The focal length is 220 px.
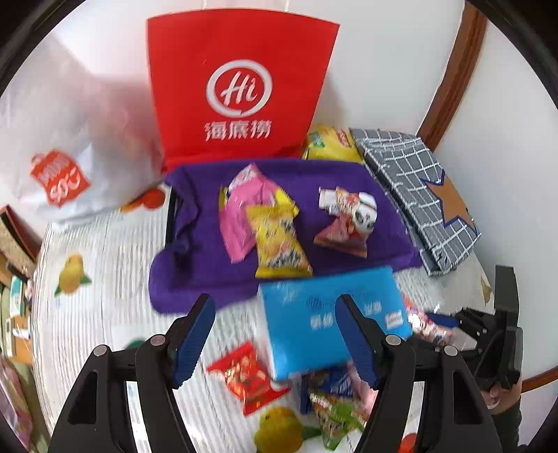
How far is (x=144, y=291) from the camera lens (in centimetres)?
22.3

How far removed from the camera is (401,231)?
11.21 inches

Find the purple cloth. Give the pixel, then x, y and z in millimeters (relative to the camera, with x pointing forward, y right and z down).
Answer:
[349, 181], at (359, 134, -109)

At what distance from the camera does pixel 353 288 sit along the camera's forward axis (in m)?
0.199

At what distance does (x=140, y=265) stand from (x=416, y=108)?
74.1cm

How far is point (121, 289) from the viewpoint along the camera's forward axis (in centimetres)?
21.6

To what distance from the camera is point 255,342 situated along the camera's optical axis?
0.699 feet

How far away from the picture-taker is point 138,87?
238 millimetres

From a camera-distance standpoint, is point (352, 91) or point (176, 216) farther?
point (352, 91)

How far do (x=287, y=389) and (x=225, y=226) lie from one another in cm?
20.0

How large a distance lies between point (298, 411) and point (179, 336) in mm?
186

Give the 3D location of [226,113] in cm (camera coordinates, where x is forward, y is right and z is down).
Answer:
(24.9, -6.5, -17.5)

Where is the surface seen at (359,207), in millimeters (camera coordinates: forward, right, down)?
(247, 104, -43)

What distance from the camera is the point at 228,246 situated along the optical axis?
0.841ft

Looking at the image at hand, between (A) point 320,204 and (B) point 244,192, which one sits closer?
(B) point 244,192

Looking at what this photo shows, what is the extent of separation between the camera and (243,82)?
8.40 inches

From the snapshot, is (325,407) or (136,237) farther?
(136,237)

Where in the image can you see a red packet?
[248, 378]

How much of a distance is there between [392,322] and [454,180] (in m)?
0.578
